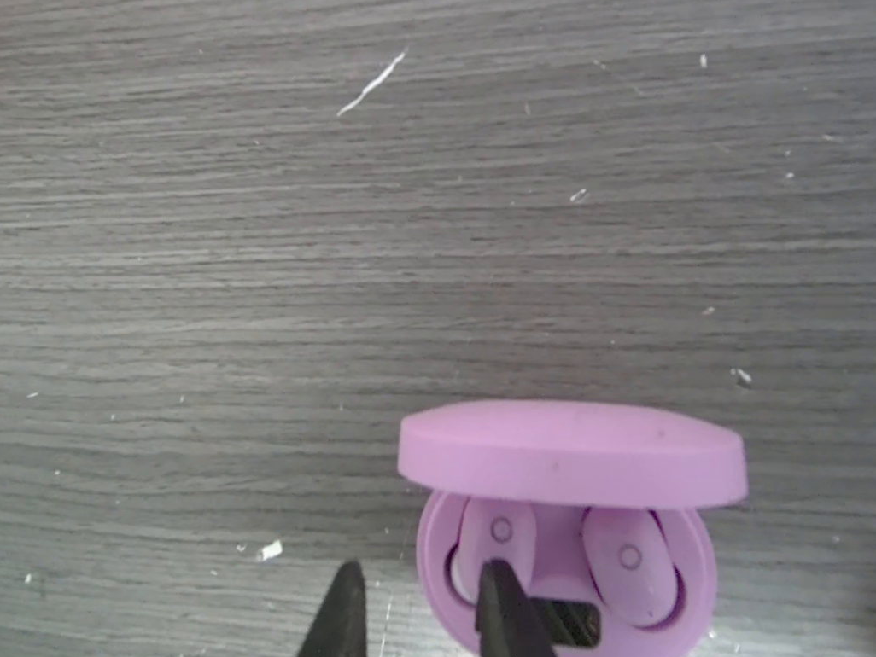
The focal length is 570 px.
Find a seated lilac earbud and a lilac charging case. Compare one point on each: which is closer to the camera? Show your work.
Seated lilac earbud: at (630, 564), depth ≈ 10.8 cm
Lilac charging case: at (568, 457), depth ≈ 8.6 cm
Comparison: 8.6 < 10.8
Closer to the camera: lilac charging case
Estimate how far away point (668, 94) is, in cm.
14.1
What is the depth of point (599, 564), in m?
0.11
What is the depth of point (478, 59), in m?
0.15
